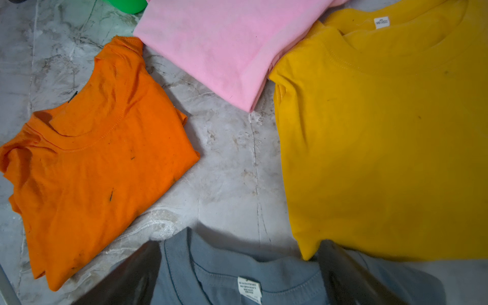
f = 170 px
Looking at this frame, should the TCP go left to align with the orange t-shirt @ <99, 154>? Answer yes or no.
Yes
In its own camera frame, must the tool tip rise or drop to point straight at the grey t-shirt @ <200, 270>?
Down
Forward distance along the tool axis, fingertips to the grey t-shirt @ <200, 270>?
0.039 m
is the gripper right of the grey t-shirt @ <200, 270>
Answer yes or no.
Yes
What 3D move, in the hand's own frame, puts the fingertips on the pink t-shirt @ <224, 39>?
Left: 0.023 m; up: 0.110 m; forward: 0.198 m
Quick check: fingertips to the orange t-shirt @ <99, 154>, along the approach axis, how far?
0.140 m
